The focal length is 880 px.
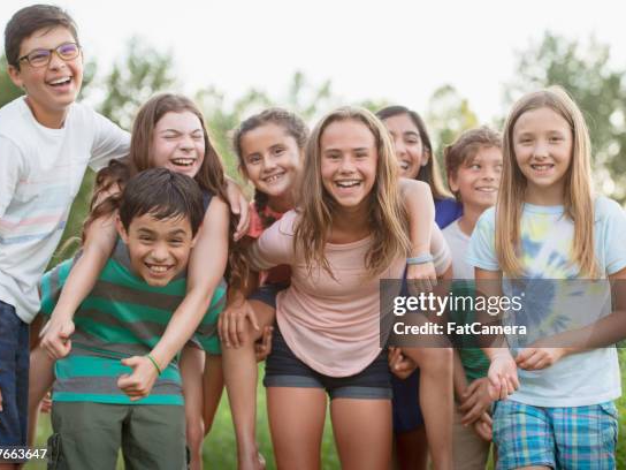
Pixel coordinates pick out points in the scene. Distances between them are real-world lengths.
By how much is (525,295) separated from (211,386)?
1468 millimetres

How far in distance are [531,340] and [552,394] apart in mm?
279

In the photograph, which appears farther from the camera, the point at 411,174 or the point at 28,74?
the point at 411,174

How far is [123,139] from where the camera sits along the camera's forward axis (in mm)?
3900

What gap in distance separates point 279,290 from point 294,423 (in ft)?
1.98

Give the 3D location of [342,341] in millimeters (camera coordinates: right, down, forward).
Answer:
(126, 456, 3787)

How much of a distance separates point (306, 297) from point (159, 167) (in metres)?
0.85

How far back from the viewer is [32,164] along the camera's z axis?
3432mm

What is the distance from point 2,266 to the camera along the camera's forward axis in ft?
11.3

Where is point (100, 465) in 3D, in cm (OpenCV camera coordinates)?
(-80, 87, 335)

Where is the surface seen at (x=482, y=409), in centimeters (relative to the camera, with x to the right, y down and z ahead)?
(76, 78, 394)

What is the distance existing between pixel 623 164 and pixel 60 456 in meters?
21.6

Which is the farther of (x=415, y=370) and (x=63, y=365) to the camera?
(x=415, y=370)

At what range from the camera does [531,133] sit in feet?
11.5

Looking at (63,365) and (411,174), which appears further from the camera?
(411,174)

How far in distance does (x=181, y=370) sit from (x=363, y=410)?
2.66 feet

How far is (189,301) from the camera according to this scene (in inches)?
134

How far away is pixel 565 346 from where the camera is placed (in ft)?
11.0

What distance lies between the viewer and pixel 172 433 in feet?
11.3

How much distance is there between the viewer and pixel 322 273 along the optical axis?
148 inches

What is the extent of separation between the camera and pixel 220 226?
3.61 metres
